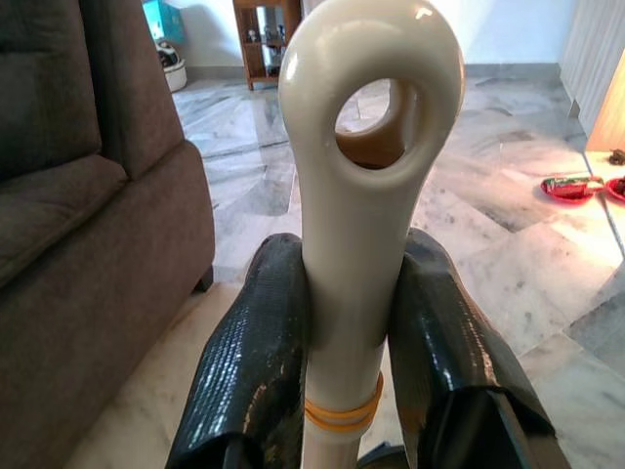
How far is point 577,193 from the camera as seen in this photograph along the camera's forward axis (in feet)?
4.290

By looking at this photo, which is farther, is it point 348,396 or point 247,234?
point 247,234

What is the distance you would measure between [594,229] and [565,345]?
487 millimetres

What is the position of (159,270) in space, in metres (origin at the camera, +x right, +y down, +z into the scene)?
(-0.338, 0.076, 0.860)

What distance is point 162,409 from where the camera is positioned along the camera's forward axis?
87.2 cm

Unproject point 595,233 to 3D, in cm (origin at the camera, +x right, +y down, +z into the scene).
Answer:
(84.1, -0.7, 118.8)

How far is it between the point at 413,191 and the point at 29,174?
2.785 ft

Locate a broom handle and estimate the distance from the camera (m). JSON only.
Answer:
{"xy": [367, 194], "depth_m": 0.064}

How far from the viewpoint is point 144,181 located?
80.4 centimetres

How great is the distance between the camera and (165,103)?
32.68 inches

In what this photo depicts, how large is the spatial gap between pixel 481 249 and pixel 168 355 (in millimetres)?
917

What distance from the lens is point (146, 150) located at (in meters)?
0.808

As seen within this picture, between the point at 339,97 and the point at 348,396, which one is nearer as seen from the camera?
the point at 339,97

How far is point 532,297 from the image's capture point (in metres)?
1.020

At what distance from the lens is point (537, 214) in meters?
1.282

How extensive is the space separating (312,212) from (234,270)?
45.79 inches

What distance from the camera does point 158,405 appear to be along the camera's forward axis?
34.68 inches

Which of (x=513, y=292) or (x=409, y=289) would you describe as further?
(x=513, y=292)
